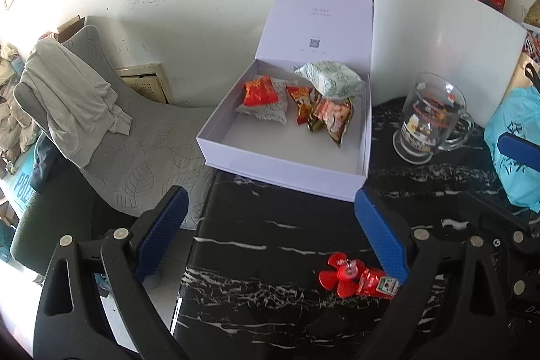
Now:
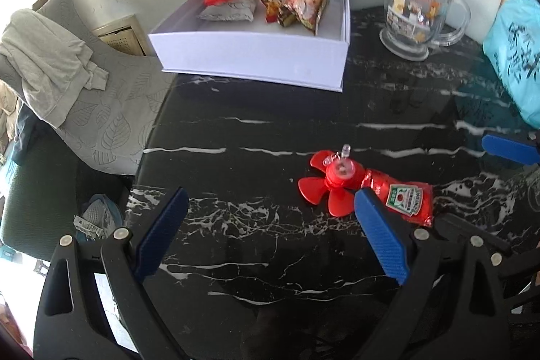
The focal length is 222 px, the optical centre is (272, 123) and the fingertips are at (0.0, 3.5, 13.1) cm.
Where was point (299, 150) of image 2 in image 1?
[320, 250]
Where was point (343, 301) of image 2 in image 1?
[341, 346]
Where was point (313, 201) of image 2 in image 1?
[328, 287]
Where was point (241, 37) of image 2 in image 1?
[278, 161]
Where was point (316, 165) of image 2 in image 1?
[332, 264]
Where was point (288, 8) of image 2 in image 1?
[318, 118]
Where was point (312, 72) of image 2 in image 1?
[335, 189]
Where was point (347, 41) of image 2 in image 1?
[365, 175]
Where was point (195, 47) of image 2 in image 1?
[238, 158]
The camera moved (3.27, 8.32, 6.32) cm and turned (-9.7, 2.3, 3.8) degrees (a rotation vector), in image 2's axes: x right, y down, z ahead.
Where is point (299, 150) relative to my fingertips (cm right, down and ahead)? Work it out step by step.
Match in image 1: (320, 250)
Lens distortion: too large to triangulate
Depth ~ 18.7 cm
Right of the camera = (x - centre x) * depth / focal length = (299 - 272) * 18.7 / 222 = 2.3 cm
Down from the camera = (y - centre y) * depth / focal length = (150 - 123) * 18.7 / 222 = 2.3 cm
Offset = (right, down, depth) - fingertips = (2.3, 2.3, 18.7) - (0.0, 3.5, 13.1) = (2.3, -1.2, 5.6) cm
Between the fingers? no
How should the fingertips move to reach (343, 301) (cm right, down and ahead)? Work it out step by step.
Match in image 1: (341, 346)
Lens distortion: too large to triangulate
Depth ~ 11.3 cm
Right of the camera ~ 5.0 cm
Down from the camera ~ 12.6 cm
Offset = (right, down, depth) - fingertips = (5.0, 12.6, 11.3) - (0.0, 3.5, 13.1) = (5.0, 9.1, -1.8) cm
Between the fingers? no
